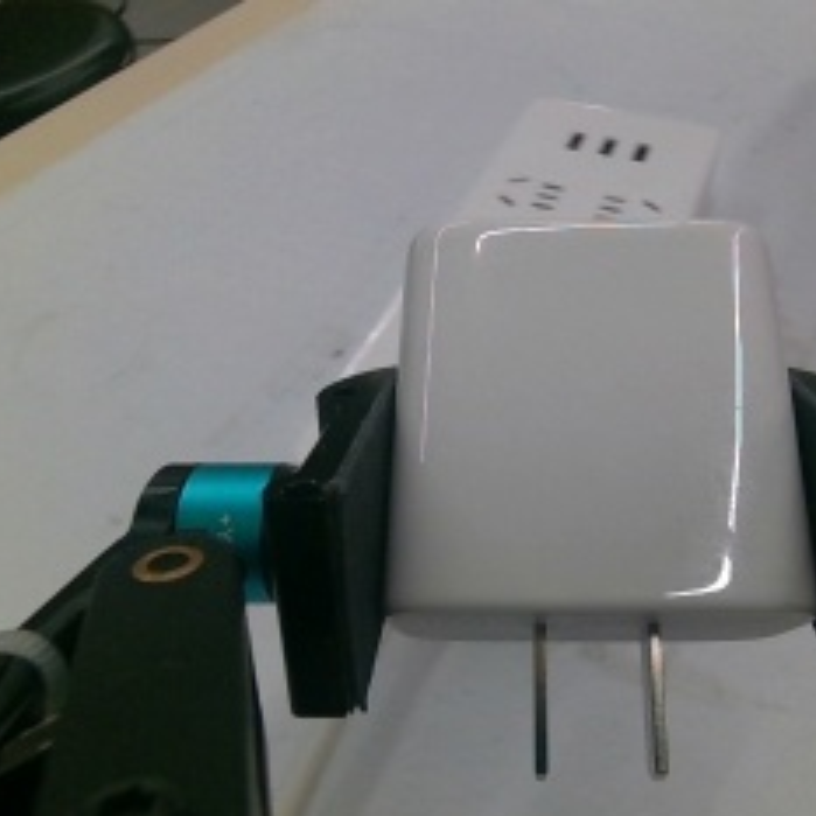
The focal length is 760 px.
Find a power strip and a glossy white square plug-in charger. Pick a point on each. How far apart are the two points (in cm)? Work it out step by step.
Power strip: pixel (593, 166), depth ≈ 30.8 cm
Glossy white square plug-in charger: pixel (597, 516), depth ≈ 8.4 cm
Gap in the image plane ≈ 11.6 cm
Depth gap = 30.8 - 8.4 = 22.4 cm
Total distance = √(gap in the image plane² + depth gap²) = √(11.6² + 22.4²) = 25.2 cm
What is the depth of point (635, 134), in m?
0.322
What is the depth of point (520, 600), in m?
0.083
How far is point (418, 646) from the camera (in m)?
0.214
